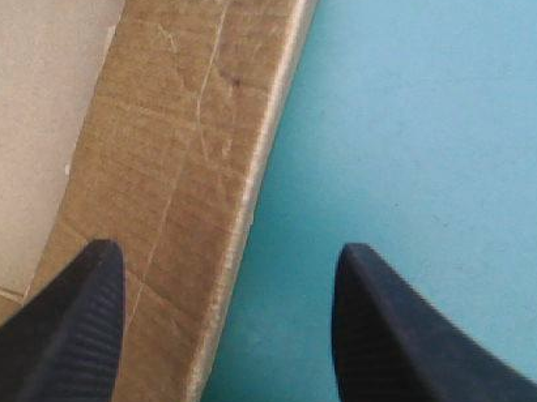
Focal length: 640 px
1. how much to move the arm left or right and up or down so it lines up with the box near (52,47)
Go 73 mm left and 4 mm up.
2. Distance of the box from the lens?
275 mm.
